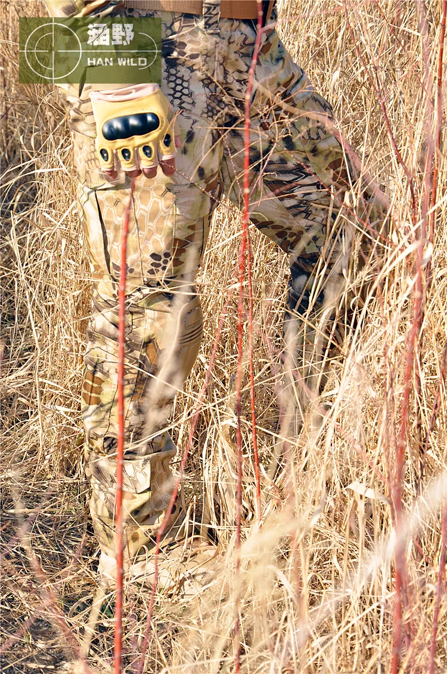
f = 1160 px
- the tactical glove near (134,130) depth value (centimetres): 187.9
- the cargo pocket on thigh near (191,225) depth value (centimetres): 206.0
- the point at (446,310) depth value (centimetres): 207.4
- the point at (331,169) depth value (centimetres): 224.7
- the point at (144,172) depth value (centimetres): 193.8
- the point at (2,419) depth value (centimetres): 280.8
